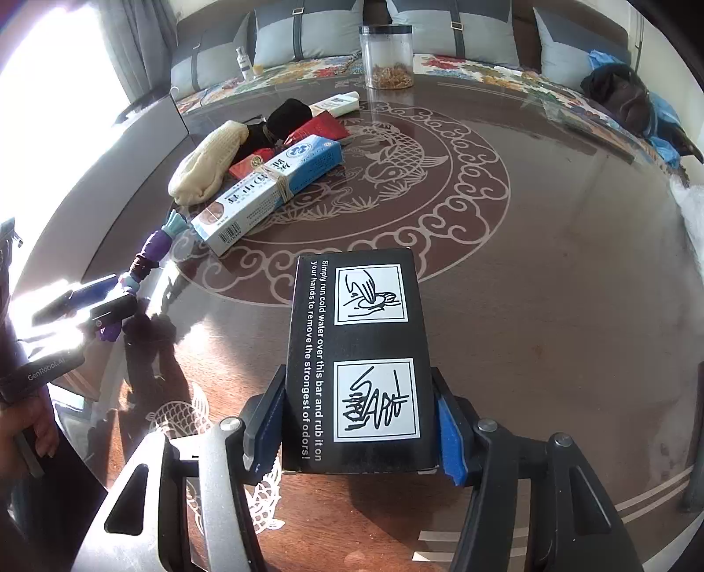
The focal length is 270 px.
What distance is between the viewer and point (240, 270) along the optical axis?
18.5 cm

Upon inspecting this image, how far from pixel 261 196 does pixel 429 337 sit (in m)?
0.157

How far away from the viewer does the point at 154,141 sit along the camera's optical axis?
300mm

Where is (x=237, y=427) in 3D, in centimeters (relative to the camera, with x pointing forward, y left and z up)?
(7.2, 3.7, -3.9)

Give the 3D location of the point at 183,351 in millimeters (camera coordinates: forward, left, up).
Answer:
(159, 120, -35)

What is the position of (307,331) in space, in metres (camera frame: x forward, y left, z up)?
(0.111, 0.020, -0.012)

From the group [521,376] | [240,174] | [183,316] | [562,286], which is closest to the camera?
[521,376]

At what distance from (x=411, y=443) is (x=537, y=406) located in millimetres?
88

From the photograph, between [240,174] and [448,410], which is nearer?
[448,410]

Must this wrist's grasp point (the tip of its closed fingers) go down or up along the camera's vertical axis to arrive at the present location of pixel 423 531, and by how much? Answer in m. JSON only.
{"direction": "down", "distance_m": 0.078}

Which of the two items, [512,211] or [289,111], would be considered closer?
[512,211]

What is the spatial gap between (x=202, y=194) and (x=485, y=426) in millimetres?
283

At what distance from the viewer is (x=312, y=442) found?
0.283 feet

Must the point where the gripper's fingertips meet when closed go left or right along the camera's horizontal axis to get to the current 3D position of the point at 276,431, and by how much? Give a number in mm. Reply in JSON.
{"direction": "left", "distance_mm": 29}

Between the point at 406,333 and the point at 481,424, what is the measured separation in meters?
0.047

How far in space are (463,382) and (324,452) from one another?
83 millimetres

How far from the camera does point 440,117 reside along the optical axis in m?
0.269

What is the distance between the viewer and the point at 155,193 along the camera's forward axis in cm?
27.7

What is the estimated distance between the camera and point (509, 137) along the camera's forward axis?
0.240 m

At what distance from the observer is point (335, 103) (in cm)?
28.4

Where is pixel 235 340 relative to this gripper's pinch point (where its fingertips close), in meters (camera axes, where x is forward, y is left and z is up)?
(0.029, 0.077, 0.012)

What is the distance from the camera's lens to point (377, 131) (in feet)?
0.847

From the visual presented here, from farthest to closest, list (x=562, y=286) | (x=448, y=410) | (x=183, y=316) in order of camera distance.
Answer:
(x=183, y=316)
(x=562, y=286)
(x=448, y=410)

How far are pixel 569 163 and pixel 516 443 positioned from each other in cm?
32.9

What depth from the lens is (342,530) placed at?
0.332ft

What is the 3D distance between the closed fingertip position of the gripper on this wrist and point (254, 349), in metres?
0.068
